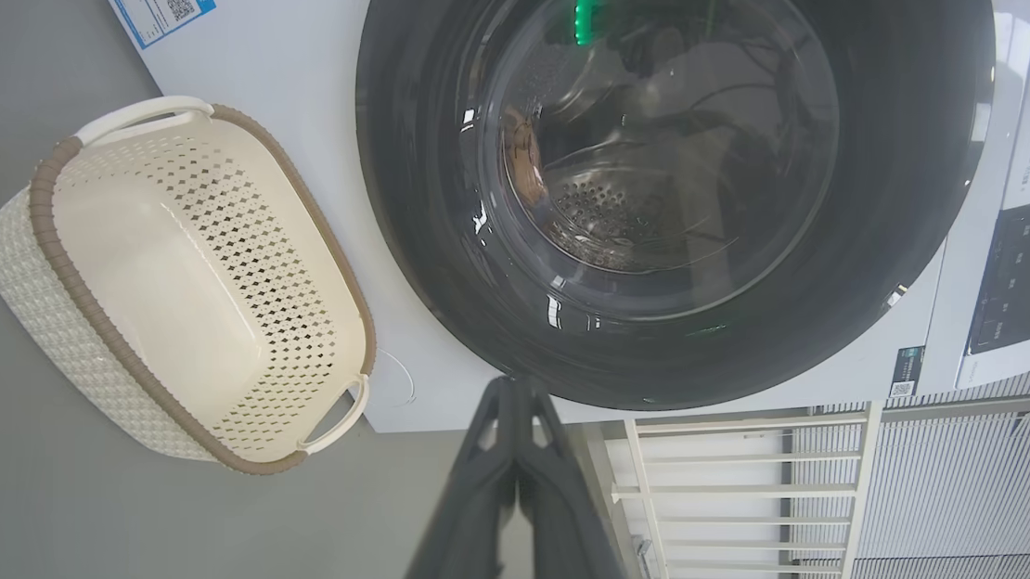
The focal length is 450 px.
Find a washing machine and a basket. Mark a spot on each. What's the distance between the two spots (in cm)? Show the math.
Washing machine: pixel (699, 196), depth ≈ 39.4 cm
Basket: pixel (171, 275), depth ≈ 42.9 cm
Offset across the image ≈ 49.9 cm
Depth offset = 42.9 − 39.4 = 3.5 cm
Total distance = √(offset across the image² + depth offset²) = √(49.9² + 3.5²) = 50.0 cm
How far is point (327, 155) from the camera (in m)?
0.42
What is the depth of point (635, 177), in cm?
40.3
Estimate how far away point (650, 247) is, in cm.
43.2
